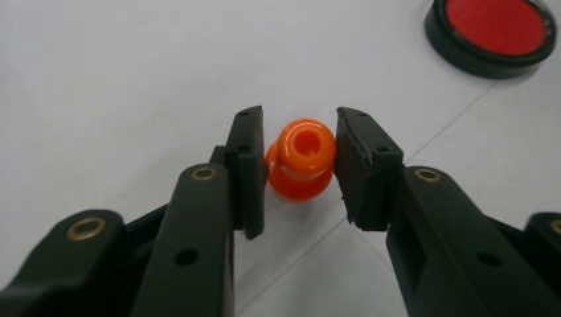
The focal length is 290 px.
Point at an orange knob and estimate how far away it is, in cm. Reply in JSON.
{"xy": [301, 153], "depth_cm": 10.2}
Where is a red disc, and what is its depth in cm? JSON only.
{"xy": [499, 24], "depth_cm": 16.3}
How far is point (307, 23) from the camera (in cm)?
17.3
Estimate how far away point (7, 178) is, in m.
0.125
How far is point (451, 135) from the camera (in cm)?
14.5
